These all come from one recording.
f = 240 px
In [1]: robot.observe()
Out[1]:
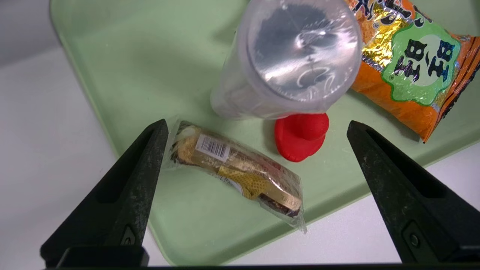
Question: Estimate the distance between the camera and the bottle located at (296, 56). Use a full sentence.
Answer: The camera's distance to the bottle located at (296, 56) comes out to 75 mm.

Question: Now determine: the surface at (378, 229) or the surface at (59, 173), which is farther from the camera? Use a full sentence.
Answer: In terms of distance to the camera, between the surface at (378, 229) and the surface at (59, 173) the larger belongs to the surface at (378, 229).

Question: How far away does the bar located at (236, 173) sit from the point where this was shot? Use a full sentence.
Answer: From where the picture was taken, the bar located at (236, 173) is about 179 mm away.

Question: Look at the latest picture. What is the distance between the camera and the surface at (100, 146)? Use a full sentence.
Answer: From where the picture was taken, the surface at (100, 146) is about 208 mm away.

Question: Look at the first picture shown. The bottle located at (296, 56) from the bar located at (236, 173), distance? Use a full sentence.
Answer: A straight line from the bottle located at (296, 56) to the bar located at (236, 173) would be 117 mm long.

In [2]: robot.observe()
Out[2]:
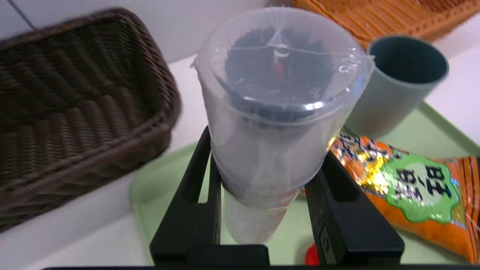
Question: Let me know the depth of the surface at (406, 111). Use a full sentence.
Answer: In camera coordinates, the surface at (406, 111) has a depth of 244 mm.

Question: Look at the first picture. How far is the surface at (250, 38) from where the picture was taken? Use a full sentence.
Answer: The distance from the camera to the surface at (250, 38) is 74 mm.

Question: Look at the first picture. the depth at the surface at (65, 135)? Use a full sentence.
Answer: Seen from the camera, the surface at (65, 135) lies at a depth of 204 mm.

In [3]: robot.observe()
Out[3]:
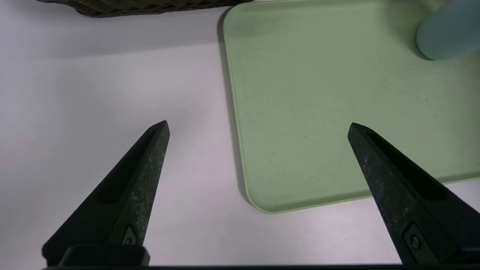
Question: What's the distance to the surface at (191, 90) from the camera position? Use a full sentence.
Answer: The depth at the surface at (191, 90) is 309 mm.

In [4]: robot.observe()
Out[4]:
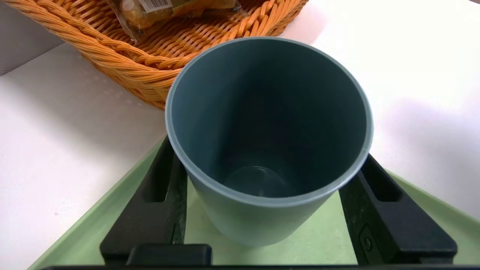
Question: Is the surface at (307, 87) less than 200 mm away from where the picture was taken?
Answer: Yes

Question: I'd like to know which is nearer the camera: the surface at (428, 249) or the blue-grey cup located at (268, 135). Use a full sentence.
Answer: Between the surface at (428, 249) and the blue-grey cup located at (268, 135), the one closer to the camera is the surface at (428, 249).

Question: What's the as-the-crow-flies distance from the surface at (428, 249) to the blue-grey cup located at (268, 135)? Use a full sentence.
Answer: The blue-grey cup located at (268, 135) lies at a distance from the surface at (428, 249) of about 94 mm.

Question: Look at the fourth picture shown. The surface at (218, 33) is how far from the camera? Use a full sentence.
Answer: In camera coordinates, the surface at (218, 33) has a depth of 258 mm.

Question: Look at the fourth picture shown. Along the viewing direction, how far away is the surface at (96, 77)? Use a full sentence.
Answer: Looking through the camera, the surface at (96, 77) is about 233 mm away.

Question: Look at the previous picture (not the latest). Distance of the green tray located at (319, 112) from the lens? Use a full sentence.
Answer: Along the camera's viewing axis, the green tray located at (319, 112) is 318 mm out.

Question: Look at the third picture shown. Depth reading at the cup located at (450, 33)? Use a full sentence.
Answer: The depth of the cup located at (450, 33) is 290 mm.

